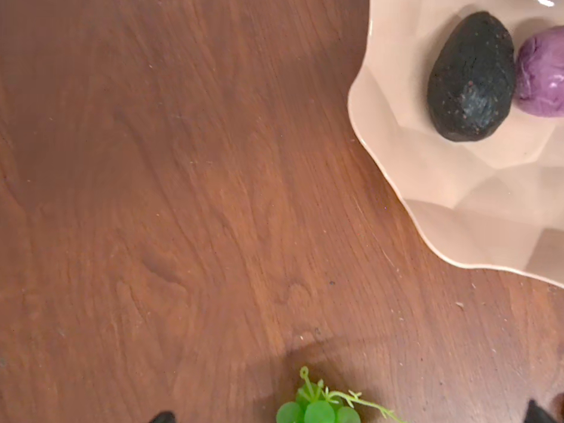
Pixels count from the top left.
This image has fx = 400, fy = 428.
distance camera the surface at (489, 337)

Seen from the camera, the surface at (489, 337) lies at a depth of 28 cm.

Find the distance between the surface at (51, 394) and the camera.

The distance between the lens and the surface at (51, 394) is 31 cm.

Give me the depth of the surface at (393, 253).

In this image, the depth of the surface at (393, 253) is roughly 29 cm.

